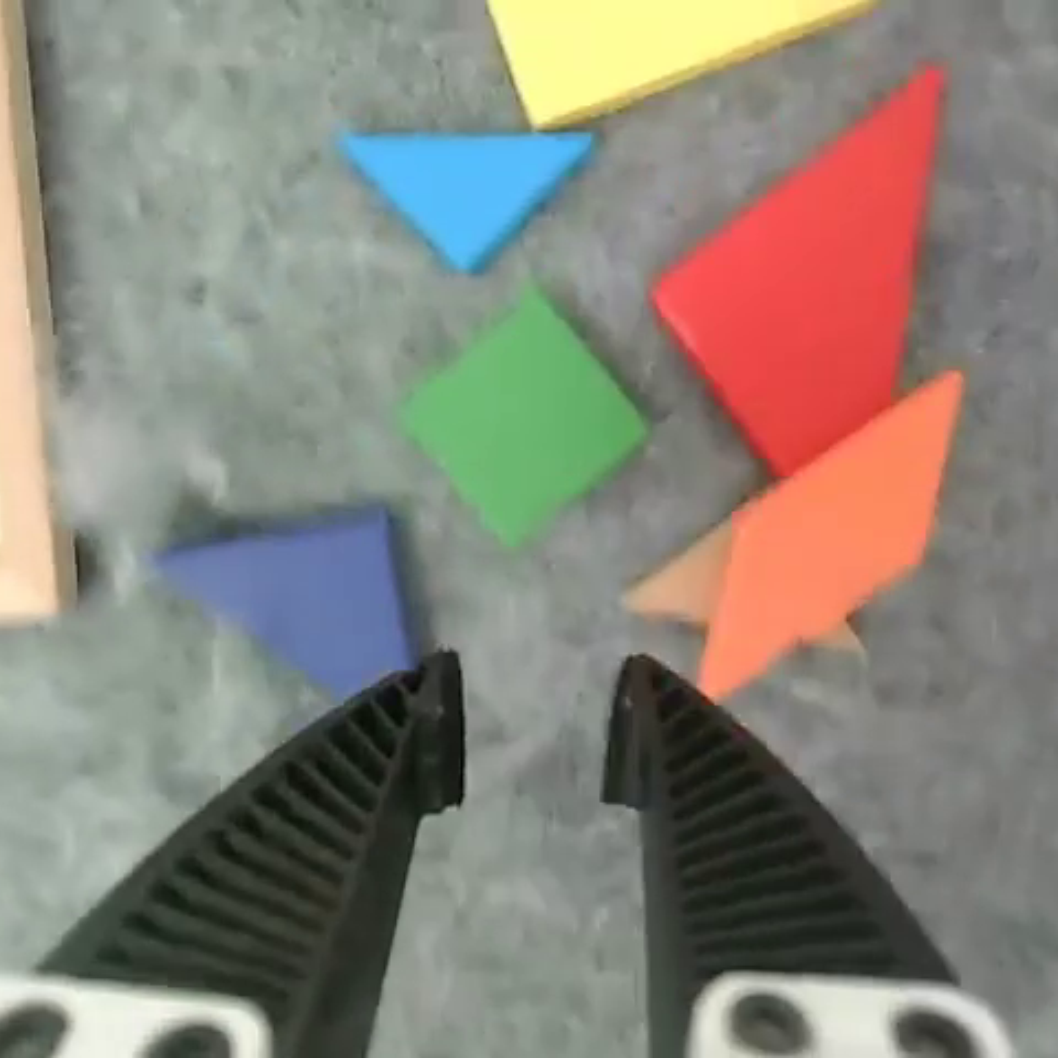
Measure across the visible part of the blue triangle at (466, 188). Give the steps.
Actual span ≈ 2.4 cm
Opposite edges: (466, 135), (466, 270)
Apparent span = 270 - 135 = 135 px
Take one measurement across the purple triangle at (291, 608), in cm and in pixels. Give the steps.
Actual span ≈ 3.0 cm
Opposite edges: (280, 520), (299, 668)
Apparent span = √((299 - 280)² + (668 - 520)²) = 149 px
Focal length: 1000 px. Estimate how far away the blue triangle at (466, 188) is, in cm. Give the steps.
Distance = focal length × actual span / apparent span = 1000 × 2.4 / 135 = 17.8 cm
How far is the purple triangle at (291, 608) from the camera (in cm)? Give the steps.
Distance = focal length × actual span / apparent span = 1000 × 3.0 / 149 = 20.1 cm
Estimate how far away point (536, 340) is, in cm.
18.8
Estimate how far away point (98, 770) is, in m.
0.206
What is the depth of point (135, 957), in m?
0.079
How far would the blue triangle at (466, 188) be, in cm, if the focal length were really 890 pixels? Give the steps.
Distance = focal length × actual span / apparent span = 890 × 2.4 / 135 = 15.8 cm
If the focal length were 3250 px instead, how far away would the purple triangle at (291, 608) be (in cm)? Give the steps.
Distance = focal length × actual span / apparent span = 3250 × 3.0 / 149 = 65.4 cm
